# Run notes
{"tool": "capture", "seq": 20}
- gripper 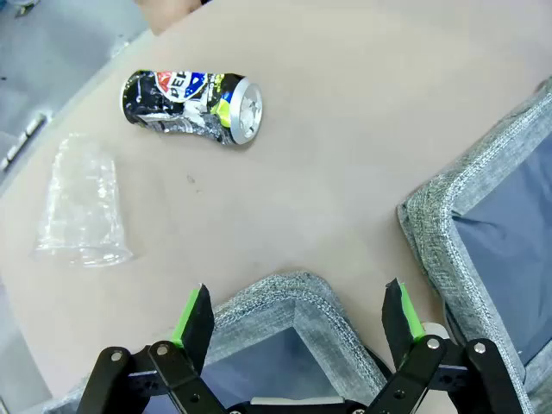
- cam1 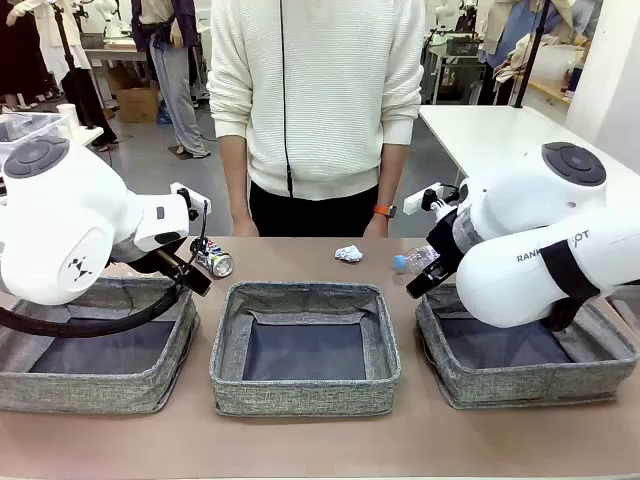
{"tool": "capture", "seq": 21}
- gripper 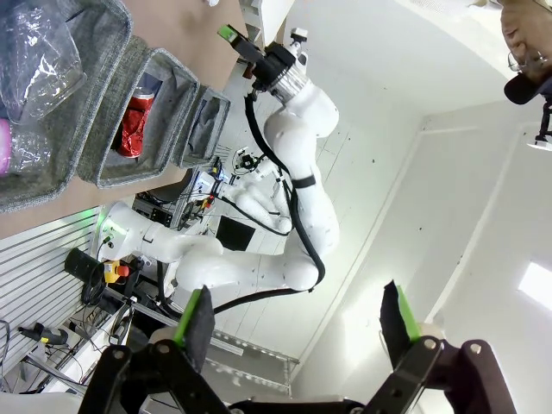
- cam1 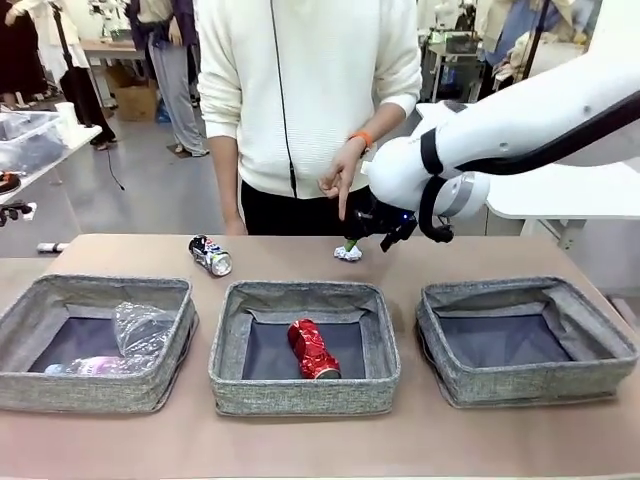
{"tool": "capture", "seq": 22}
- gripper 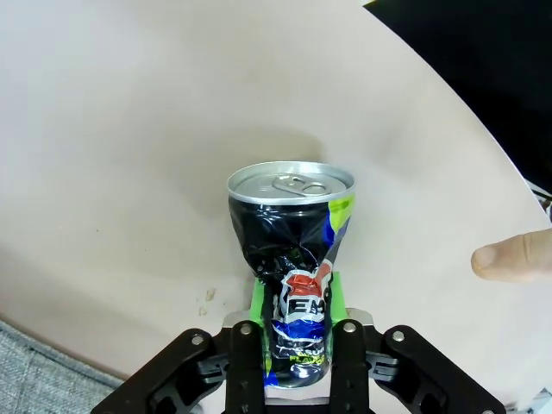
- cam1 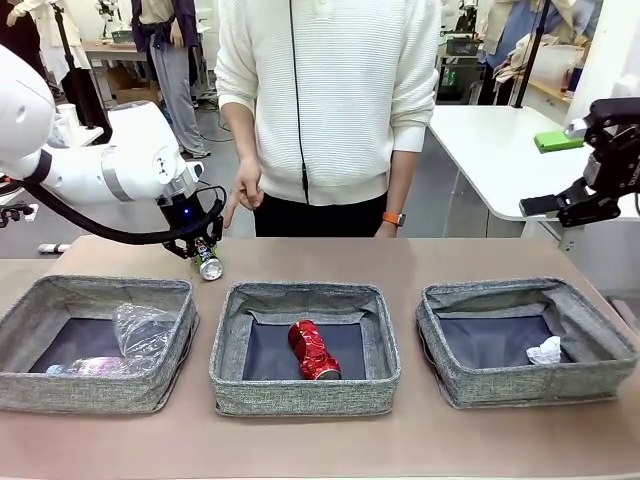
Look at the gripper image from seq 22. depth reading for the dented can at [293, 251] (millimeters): 117
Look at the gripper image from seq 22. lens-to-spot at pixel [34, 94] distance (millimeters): 108
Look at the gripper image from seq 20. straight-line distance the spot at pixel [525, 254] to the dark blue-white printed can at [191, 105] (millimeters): 297
